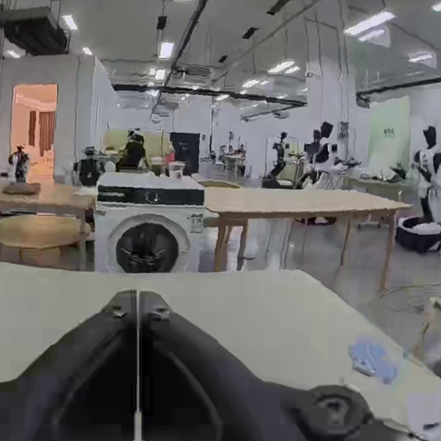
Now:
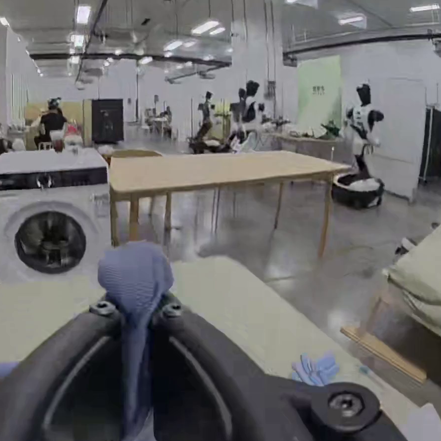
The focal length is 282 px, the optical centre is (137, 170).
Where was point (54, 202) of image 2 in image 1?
[157, 216]
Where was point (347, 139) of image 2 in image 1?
[413, 182]
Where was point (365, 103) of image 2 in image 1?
[431, 145]
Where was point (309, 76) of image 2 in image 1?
[380, 118]
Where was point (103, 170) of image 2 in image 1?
[201, 192]
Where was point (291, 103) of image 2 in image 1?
[363, 145]
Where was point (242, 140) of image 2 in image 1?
[314, 181]
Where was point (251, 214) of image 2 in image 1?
[319, 251]
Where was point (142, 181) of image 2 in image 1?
[224, 206]
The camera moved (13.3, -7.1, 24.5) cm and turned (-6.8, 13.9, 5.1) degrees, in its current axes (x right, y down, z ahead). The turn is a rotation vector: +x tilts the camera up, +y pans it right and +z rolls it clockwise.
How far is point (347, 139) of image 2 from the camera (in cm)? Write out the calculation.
In image 1: (413, 182)
Lens distortion: too large to triangulate
Depth by eye ≈ 302.0 cm
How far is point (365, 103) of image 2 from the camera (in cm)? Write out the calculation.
In image 1: (431, 145)
Lens distortion: too large to triangulate
Depth by eye ≈ 274.1 cm
